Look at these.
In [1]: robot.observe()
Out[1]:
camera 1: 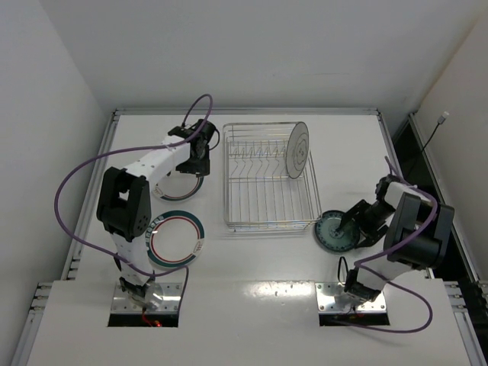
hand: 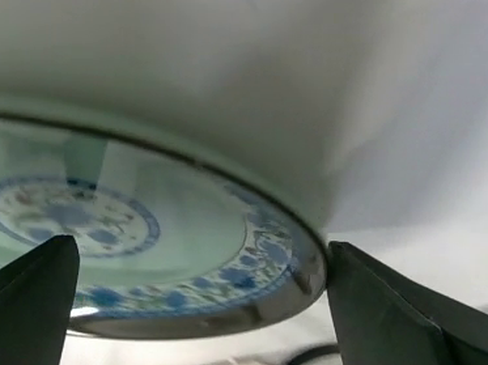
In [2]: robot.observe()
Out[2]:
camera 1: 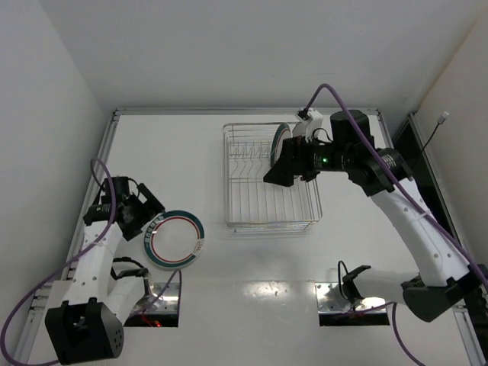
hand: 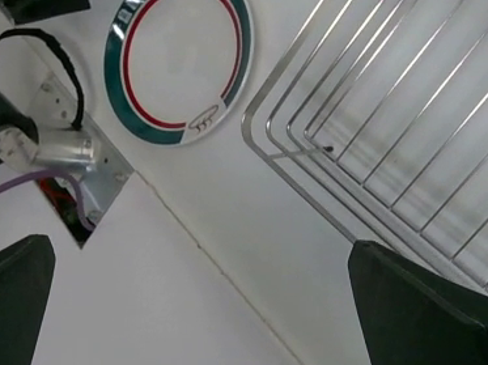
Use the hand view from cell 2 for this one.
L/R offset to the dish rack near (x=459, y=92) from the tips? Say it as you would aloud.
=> right by eight inches
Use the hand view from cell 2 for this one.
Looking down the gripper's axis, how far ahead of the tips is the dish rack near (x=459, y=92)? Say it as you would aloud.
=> nine inches
